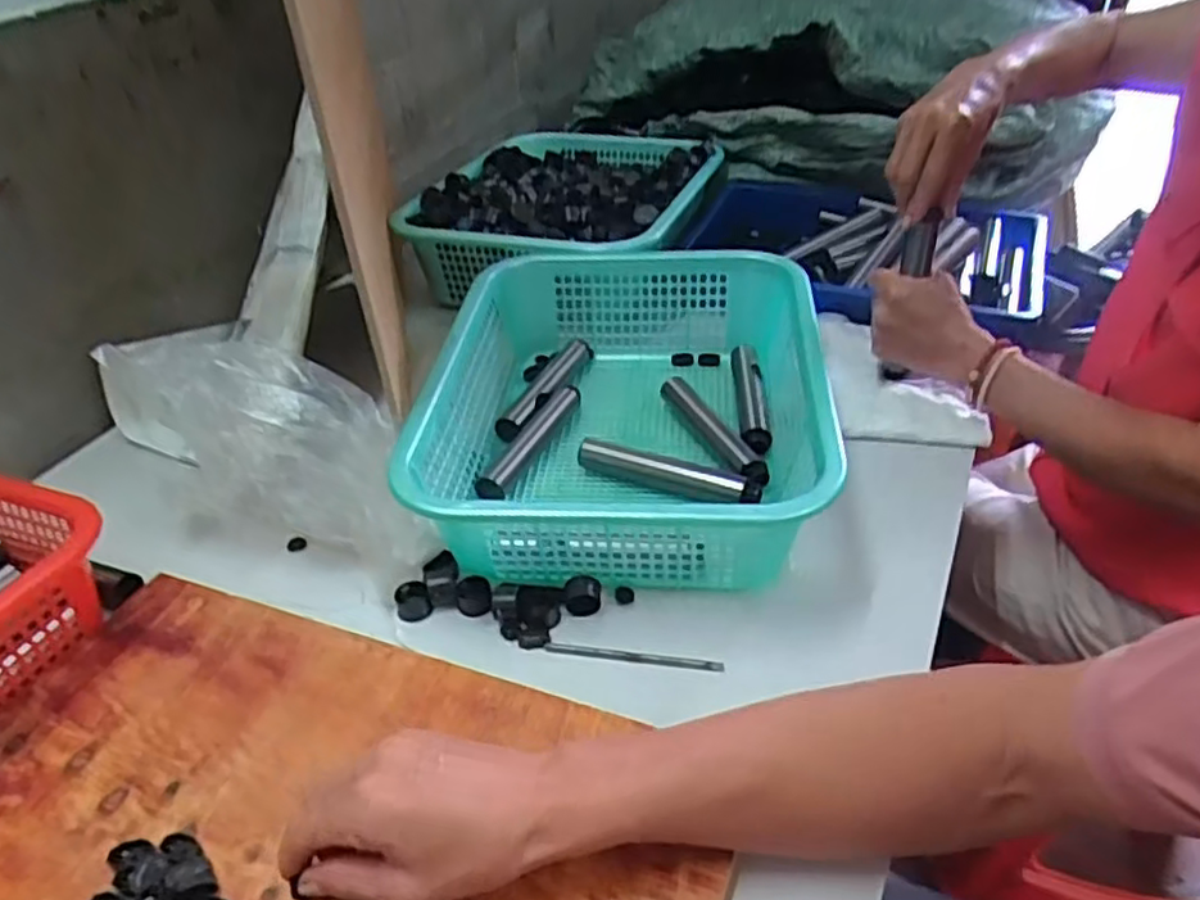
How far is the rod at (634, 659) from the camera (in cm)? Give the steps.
Edge pixels: (542, 647), (724, 667)
True size ≈ 12.1 cm
Size in the image = √((724 - 542)² + (667 - 647)²) = 183 px
Focal length ≈ 820 px
Depth = focal length · true size / size in the image = 820 · 12.1 / 183 = 54.2 cm
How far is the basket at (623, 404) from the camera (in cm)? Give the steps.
Edge pixels: (390, 460), (845, 460)
True size ≈ 36.1 cm
Size in the image = 845 - 390 = 455 px
Depth = focal length · true size / size in the image = 820 · 36.1 / 455 = 65.1 cm
